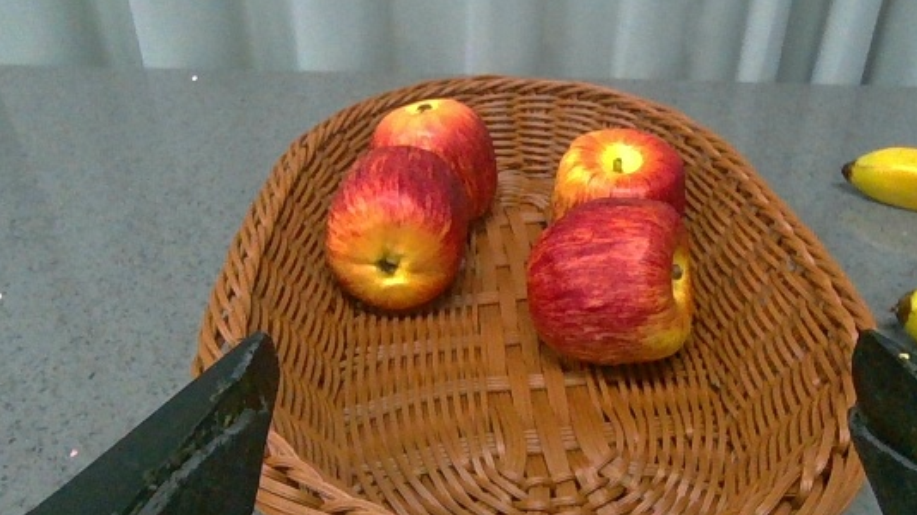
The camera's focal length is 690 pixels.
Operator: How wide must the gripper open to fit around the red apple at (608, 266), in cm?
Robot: Probably around 6.7 cm.
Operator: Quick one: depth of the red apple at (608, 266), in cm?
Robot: Somewhere near 25.6 cm.
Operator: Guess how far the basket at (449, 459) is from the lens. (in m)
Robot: Its depth is about 0.249 m.
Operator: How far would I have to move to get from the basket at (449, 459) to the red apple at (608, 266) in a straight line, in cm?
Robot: The distance is about 9.2 cm.
